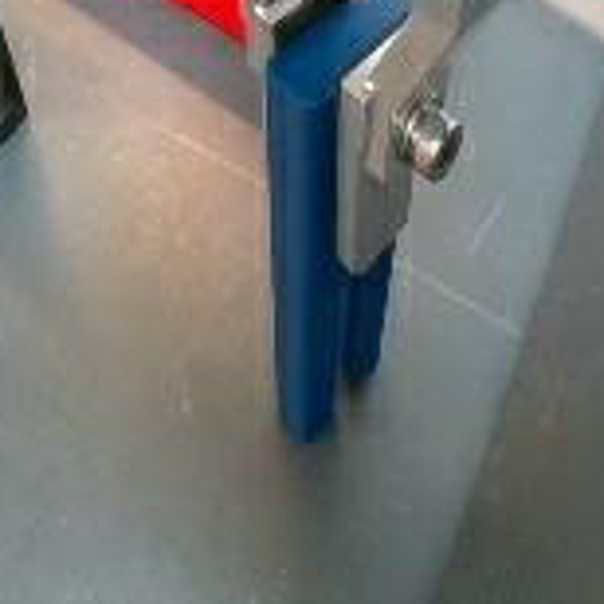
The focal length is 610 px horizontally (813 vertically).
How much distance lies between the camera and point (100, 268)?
0.223 m

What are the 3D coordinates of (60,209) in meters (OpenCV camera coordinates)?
(-0.093, -0.026, 0.235)

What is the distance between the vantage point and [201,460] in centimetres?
19.1

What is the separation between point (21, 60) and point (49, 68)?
13 millimetres

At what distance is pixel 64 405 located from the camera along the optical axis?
19.8cm

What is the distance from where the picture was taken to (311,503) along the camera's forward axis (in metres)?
0.186

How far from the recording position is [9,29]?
28.3cm

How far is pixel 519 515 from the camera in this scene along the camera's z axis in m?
0.162

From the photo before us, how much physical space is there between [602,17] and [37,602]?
0.567 feet

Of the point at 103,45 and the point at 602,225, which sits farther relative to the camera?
the point at 103,45

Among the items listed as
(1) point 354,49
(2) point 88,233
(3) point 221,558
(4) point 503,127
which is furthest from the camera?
(4) point 503,127

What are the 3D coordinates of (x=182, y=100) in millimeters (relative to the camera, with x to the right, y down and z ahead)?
(-51, -65, 264)

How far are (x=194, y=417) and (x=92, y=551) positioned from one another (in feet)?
0.140

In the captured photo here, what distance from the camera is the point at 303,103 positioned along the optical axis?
12.2cm

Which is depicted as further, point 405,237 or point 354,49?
point 405,237

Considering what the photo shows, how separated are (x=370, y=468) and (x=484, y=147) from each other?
123mm

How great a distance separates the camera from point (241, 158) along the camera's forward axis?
250 mm

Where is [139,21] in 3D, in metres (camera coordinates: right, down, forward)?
(-0.076, -0.099, 0.288)

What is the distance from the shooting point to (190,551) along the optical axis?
0.178m

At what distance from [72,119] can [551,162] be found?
0.201 meters

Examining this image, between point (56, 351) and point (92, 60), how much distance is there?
116 millimetres

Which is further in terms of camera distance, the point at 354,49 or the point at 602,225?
the point at 602,225

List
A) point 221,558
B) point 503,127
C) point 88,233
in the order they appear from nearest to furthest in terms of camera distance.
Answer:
point 221,558 < point 88,233 < point 503,127
